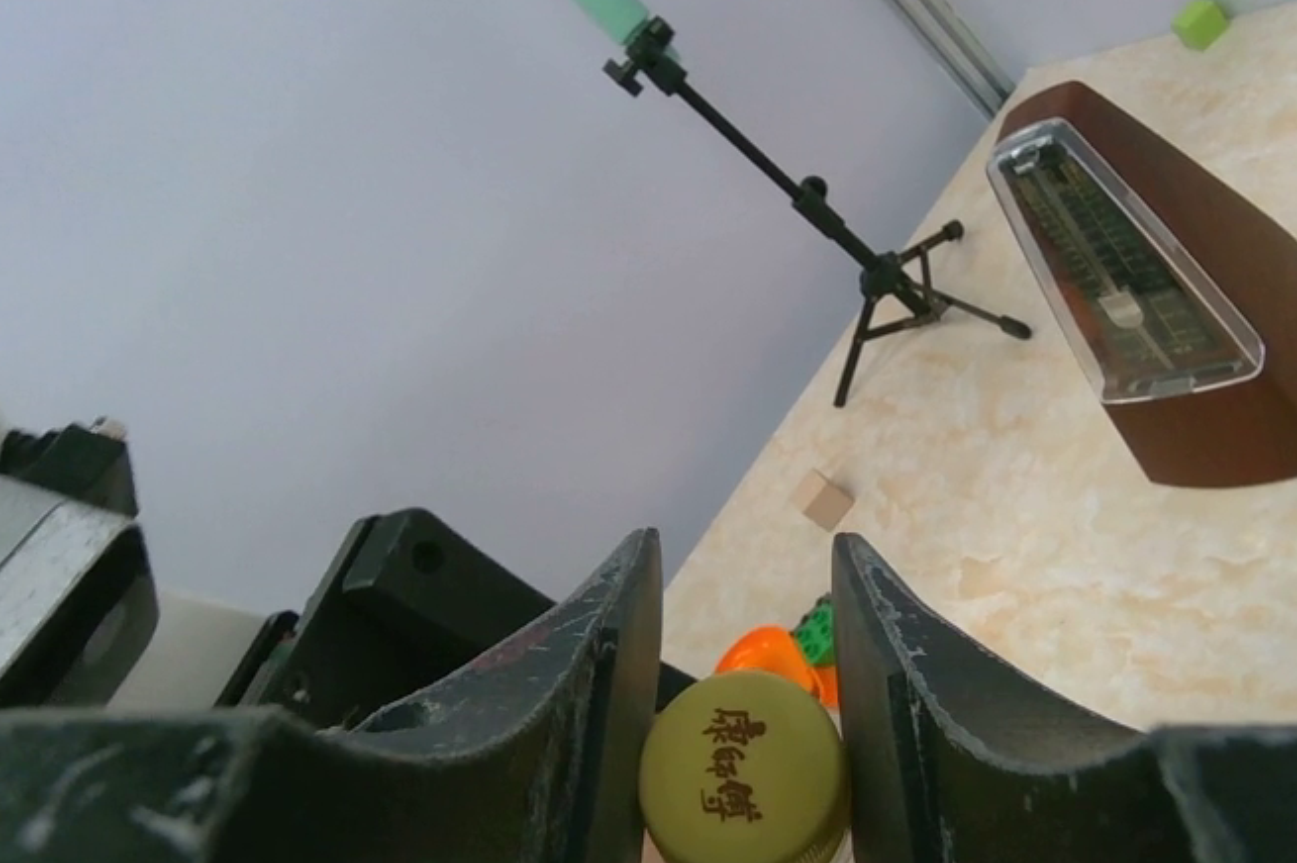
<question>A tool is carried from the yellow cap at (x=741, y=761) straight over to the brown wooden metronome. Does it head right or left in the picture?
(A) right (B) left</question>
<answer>(A) right</answer>
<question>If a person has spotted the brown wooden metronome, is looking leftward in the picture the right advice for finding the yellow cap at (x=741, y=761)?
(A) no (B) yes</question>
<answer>(B) yes</answer>
